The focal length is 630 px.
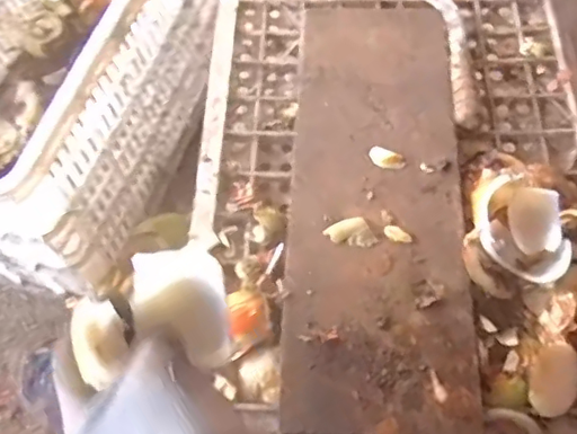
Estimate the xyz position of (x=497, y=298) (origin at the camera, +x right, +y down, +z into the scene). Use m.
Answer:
(0.153, 0.059, 0.458)

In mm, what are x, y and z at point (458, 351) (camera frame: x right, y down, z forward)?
(117, 92, 433)

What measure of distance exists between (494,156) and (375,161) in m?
0.100

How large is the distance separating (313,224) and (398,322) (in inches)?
4.10

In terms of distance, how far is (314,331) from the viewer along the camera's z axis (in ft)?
1.473

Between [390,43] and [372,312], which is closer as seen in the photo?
[372,312]

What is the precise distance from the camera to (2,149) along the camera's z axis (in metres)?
0.870

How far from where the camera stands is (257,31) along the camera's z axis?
0.622 m

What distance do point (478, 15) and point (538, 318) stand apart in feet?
1.027

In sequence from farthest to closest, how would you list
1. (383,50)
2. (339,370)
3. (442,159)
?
1. (383,50)
2. (442,159)
3. (339,370)

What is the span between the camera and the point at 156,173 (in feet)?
2.710

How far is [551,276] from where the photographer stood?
45.4 cm

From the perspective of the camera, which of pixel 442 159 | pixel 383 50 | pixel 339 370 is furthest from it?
pixel 383 50

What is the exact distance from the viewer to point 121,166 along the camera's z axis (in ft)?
2.442

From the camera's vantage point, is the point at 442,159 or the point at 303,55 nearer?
the point at 442,159

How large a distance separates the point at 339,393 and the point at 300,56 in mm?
321

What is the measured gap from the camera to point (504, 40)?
0.595m

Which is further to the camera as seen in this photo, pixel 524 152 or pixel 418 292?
pixel 524 152

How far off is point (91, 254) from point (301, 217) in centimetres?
34.5

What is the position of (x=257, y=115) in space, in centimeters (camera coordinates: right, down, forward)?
(-2.8, -9.1, 56.6)

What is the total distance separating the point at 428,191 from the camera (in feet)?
1.633

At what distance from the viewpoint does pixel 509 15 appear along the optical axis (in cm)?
61.8

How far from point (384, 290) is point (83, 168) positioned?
14.43 inches
